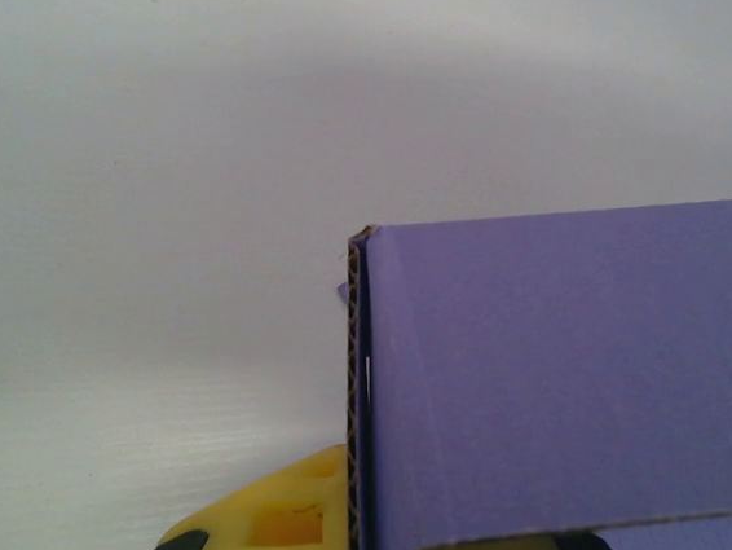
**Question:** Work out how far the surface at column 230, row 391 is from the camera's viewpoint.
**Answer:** 191 mm

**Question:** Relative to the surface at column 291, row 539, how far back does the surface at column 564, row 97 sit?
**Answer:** 231 mm

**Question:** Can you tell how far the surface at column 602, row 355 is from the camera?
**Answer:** 64 mm

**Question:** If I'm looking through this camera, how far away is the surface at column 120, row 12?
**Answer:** 210 mm

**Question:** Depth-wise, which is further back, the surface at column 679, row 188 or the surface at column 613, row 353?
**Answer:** The surface at column 679, row 188

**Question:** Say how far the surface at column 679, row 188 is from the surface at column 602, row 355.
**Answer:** 321 mm

